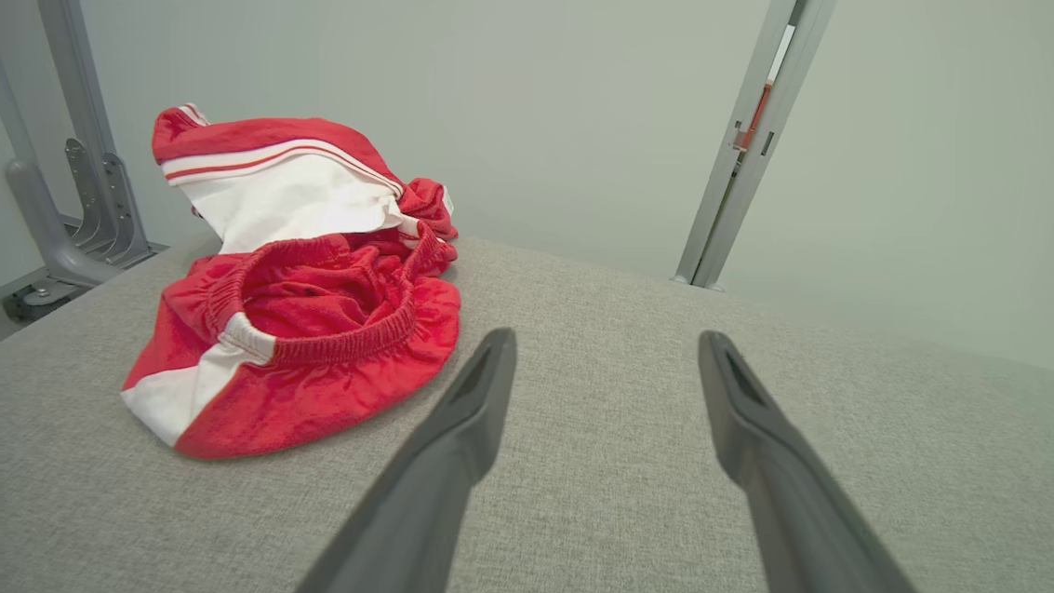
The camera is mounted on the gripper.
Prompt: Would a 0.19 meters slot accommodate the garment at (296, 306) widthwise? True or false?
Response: True.

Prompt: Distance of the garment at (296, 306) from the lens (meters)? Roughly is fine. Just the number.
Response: 0.24

